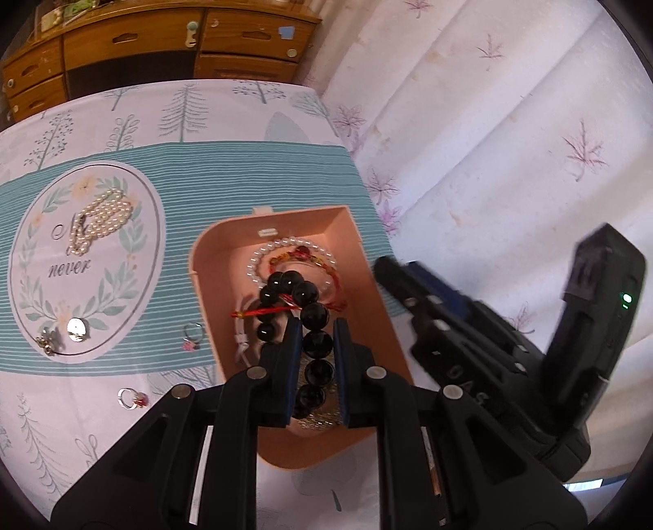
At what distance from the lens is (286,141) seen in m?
0.288

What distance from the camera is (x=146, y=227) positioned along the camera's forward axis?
181 mm

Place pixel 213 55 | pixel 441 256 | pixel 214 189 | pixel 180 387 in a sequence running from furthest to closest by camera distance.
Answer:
1. pixel 213 55
2. pixel 441 256
3. pixel 214 189
4. pixel 180 387

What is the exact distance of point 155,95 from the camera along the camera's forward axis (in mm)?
242

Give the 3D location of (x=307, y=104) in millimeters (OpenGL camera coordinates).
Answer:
(-20, 239, -344)

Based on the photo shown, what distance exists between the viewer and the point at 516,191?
0.218m

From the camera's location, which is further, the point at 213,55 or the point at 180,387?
the point at 213,55

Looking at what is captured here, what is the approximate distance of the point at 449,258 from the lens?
328 millimetres

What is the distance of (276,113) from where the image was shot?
12.04 inches

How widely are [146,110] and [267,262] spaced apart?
26.8cm

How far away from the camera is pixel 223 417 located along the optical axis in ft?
0.179

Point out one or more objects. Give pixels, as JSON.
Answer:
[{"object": "wooden dresser", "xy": [163, 49]}, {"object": "pearl necklace", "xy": [102, 218]}, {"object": "white pearl bracelet", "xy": [261, 257]}, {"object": "black bead bracelet", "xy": [300, 297]}, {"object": "small brooch", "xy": [47, 342]}, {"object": "silver disc", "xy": [77, 328]}]

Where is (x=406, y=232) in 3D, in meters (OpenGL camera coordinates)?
(0.136, 0.037, -0.381)

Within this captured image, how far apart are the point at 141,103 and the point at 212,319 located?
315 mm

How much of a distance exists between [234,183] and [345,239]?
0.123m

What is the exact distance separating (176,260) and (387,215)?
0.438 m

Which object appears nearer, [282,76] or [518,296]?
[518,296]

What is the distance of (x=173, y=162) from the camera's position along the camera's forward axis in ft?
0.708
